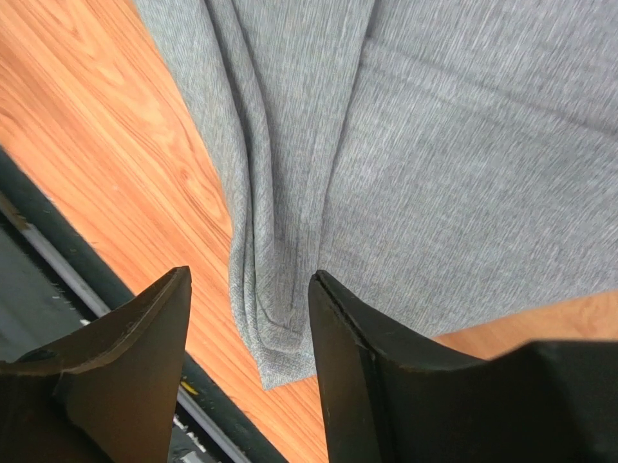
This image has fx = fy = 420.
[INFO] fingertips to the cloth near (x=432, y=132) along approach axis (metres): 0.061
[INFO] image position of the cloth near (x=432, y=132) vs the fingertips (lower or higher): higher
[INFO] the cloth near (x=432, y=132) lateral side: right
